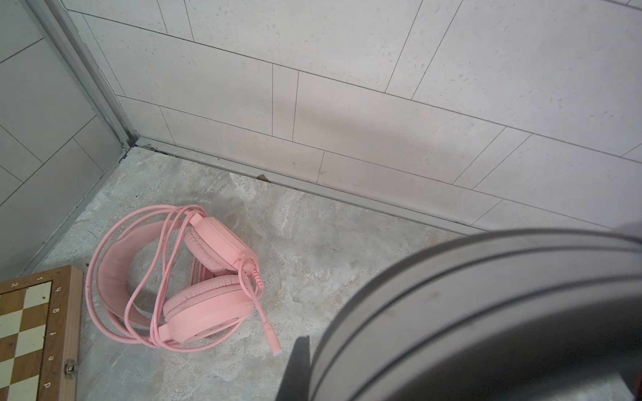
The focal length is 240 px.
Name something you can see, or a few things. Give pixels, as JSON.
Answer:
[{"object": "wooden chessboard box", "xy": [19, 340]}, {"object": "pink headphones", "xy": [200, 279]}]

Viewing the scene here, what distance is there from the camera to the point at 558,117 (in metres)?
0.33

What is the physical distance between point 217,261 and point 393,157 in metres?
0.32

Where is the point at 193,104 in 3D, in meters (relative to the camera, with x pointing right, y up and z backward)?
(-0.221, 0.154, -0.417)

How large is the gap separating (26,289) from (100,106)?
11.61 inches

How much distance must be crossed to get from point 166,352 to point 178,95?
0.37 metres

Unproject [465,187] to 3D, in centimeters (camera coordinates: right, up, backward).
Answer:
(25.8, 2.1, -44.9)

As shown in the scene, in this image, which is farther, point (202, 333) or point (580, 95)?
point (580, 95)

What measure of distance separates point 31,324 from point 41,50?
34.8cm

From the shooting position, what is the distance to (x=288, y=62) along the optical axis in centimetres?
33.5

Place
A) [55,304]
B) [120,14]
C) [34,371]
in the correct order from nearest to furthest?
[34,371], [55,304], [120,14]

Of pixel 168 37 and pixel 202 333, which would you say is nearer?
pixel 202 333

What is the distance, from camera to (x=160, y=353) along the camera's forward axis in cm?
30.2

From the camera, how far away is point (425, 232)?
470mm

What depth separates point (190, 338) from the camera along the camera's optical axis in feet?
0.83

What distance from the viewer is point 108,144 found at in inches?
18.22

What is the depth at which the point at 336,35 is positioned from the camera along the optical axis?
0.987 feet

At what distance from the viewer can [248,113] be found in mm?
413
